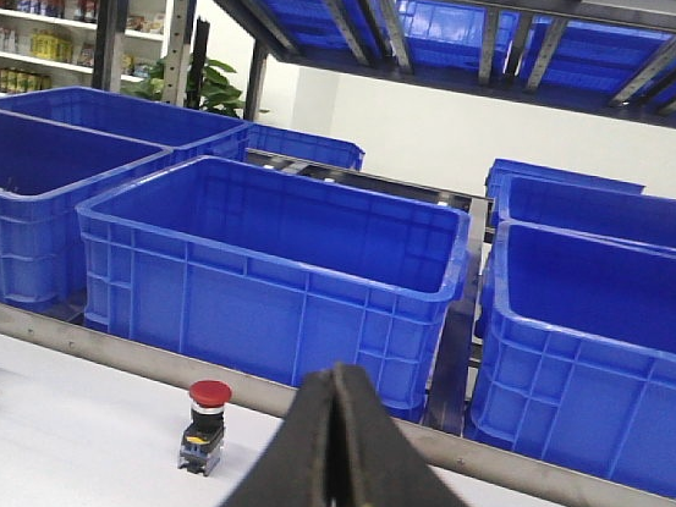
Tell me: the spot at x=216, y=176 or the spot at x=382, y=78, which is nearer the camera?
the spot at x=216, y=176
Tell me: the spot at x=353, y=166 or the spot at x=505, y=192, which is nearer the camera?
the spot at x=505, y=192
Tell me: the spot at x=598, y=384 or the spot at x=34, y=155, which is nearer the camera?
the spot at x=598, y=384
